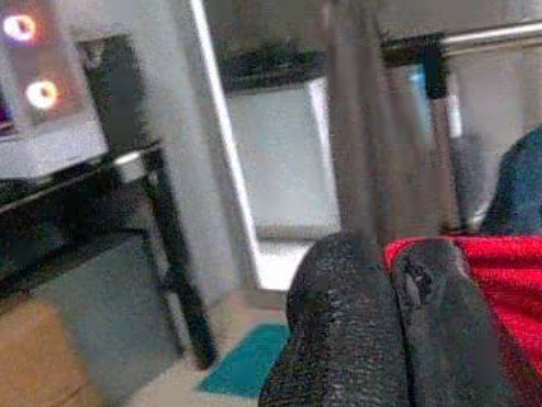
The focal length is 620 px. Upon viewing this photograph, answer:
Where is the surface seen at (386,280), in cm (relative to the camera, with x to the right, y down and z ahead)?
(1.5, 1.0, 7.8)

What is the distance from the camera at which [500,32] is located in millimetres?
480

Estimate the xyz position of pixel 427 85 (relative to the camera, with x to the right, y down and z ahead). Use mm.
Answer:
(132, -99, 512)

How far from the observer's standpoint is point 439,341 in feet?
0.21

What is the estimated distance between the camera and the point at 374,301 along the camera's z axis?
0.235 feet

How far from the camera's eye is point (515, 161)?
54.0 centimetres

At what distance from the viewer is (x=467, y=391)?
0.06 metres

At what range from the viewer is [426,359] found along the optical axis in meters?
0.06

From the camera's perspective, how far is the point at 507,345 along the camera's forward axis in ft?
0.22

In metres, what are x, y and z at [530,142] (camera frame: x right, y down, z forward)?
(0.225, -0.053, 0.516)

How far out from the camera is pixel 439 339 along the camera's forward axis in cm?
6.6

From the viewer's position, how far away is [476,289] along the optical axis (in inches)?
2.99
